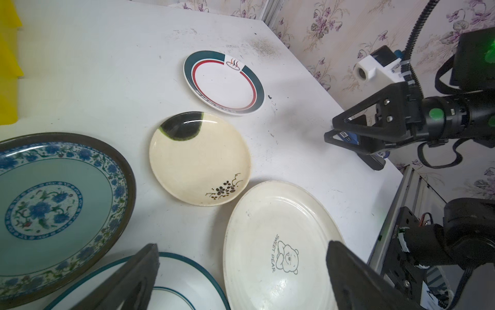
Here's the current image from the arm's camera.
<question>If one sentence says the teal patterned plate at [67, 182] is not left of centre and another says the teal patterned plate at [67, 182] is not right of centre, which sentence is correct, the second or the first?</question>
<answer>the second</answer>
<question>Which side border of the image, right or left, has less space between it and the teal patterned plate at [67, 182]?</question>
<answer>left</answer>
